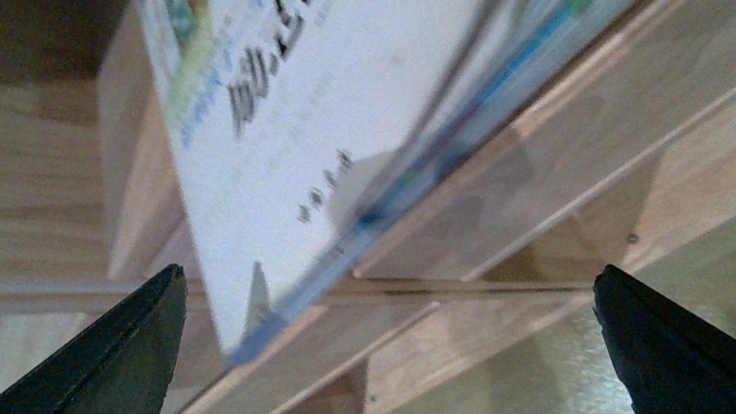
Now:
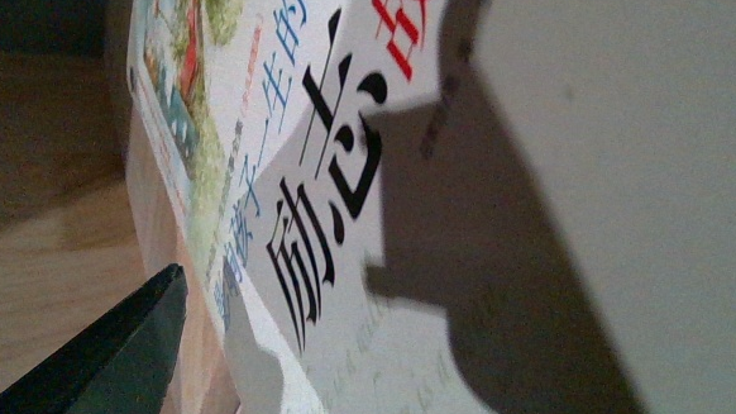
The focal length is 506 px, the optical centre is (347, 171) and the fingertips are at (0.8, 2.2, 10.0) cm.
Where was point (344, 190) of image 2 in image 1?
[281, 46]
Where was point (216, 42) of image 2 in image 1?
out of view
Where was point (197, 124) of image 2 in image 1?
[197, 19]
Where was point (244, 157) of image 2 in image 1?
[227, 38]
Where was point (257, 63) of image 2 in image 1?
out of view
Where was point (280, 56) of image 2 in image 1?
out of view
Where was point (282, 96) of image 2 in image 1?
[261, 2]
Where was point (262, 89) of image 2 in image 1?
out of view
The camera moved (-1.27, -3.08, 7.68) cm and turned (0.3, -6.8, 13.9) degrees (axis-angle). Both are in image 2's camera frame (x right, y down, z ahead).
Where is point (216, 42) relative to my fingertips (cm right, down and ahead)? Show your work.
Match in image 1: out of view, so can't triangulate
Depth ≈ 12.1 cm
Right of the camera = (x - centre x) × depth / focal length = (216 - 347) × 12.1 / 506 = -3.1 cm
Down from the camera = (y - centre y) × depth / focal length = (42 - 171) × 12.1 / 506 = -3.1 cm
Offset = (right, down, depth) - fingertips = (-3.1, -3.1, 12.1) - (0.8, 2.2, 10.0) = (-3.9, -5.3, 2.1) cm
Between the fingers? no
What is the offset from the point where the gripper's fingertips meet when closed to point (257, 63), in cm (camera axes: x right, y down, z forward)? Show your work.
Match in image 1: out of view, so can't triangulate
Depth ≈ 10.3 cm
Right of the camera = (x - centre x) × depth / focal length = (257 - 347) × 10.3 / 506 = -1.8 cm
Down from the camera = (y - centre y) × depth / focal length = (63 - 171) × 10.3 / 506 = -2.2 cm
Offset = (right, down, depth) - fingertips = (-1.8, -2.2, 10.3) - (0.8, 2.2, 10.0) = (-2.6, -4.4, 0.3) cm
Between the fingers? no
